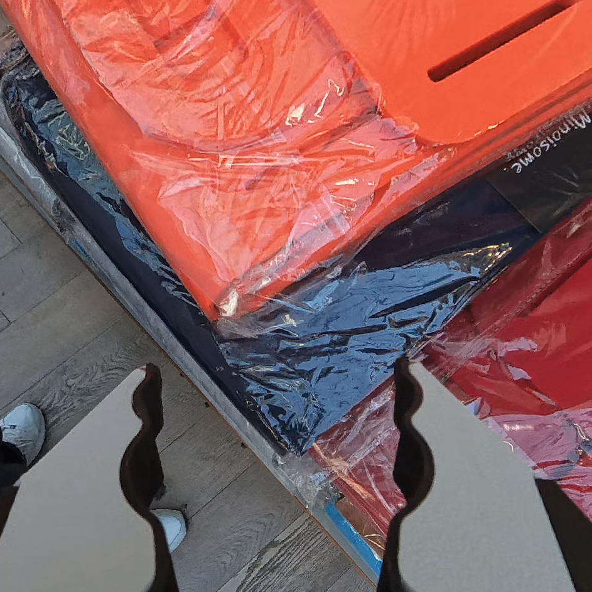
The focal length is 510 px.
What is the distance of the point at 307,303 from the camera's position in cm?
24.1

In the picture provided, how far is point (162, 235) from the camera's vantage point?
24.8 cm

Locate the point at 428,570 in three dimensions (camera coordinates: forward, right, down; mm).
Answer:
(67, 19, 40)

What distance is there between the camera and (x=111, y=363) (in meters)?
1.235

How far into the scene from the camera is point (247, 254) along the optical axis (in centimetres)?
23.4

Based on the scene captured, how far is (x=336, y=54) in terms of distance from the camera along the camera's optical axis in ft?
0.832

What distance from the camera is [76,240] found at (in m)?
0.445

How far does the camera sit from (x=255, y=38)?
25.6 centimetres

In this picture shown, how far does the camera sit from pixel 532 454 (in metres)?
0.282

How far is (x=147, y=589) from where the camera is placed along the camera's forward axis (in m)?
0.063

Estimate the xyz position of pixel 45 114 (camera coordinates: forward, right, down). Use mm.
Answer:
(308, -141, -94)
